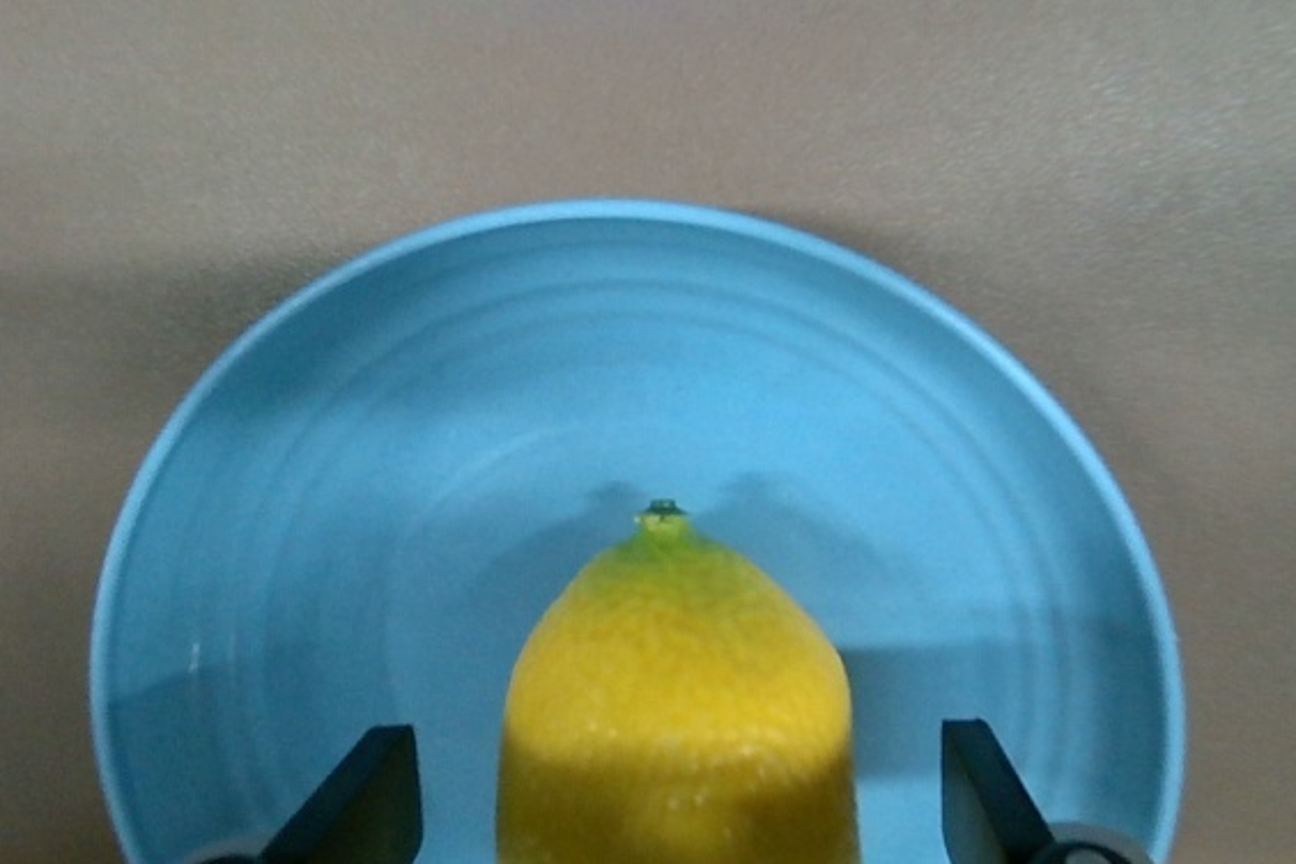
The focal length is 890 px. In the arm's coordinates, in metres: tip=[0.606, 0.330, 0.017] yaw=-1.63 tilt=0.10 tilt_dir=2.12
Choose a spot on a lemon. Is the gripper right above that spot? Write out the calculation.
Lemon: at (679, 752)
Going straight down, the gripper lands at: (682, 734)
Offset right in the image ≈ 0.006 m
Offset up in the image ≈ 0.020 m (as if seen from straight overhead; perspective puts the point's pixel below the landing spot)
Image right, in the arm's axes = (cos(yaw), sin(yaw)) = (cos(-1.63), sin(-1.63)) = (-0.059, -0.998)
Image up, in the arm's axes = (-sin(yaw), cos(yaw)) = (0.998, -0.059)
Move = offset right · image right + offset up · image up = 0.006 · (-0.059, -0.998) + 0.020 · (0.998, -0.059) = (0.020, -0.007) m
New position = tip + move = (0.606, 0.330) + (0.020, -0.007) = (0.626, 0.323) m
Distance to move = √(0.020² + (-0.007)²) = 0.021 m
Lined up (within 0.02 m)? 0.021 ≥ 0.02, so no
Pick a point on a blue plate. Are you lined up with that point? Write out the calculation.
Blue plate: at (345, 456)
Going straight down, the gripper lands at: (682, 734)
Offset right in the image ≈ -0.062 m
Offset up in the image ≈ 0.051 m
Image right, in the arm's axes = (cos(yaw), sin(yaw)) = (cos(-1.63), sin(-1.63)) = (-0.059, -0.998)
Image up, in the arm's axes = (-sin(yaw), cos(yaw)) = (0.998, -0.059)
Move = offset right · image right + offset up · image up = -0.062 · (-0.059, -0.998) + 0.051 · (0.998, -0.059) = (0.055, 0.059) m
New position = tip + move = (0.606, 0.330) + (0.055, 0.059) = (0.661, 0.389) m
Distance to move = √(0.055² + 0.059²) = 0.081 m
Lined up (within 0.02 m)? 0.081 ≥ 0.02, so no
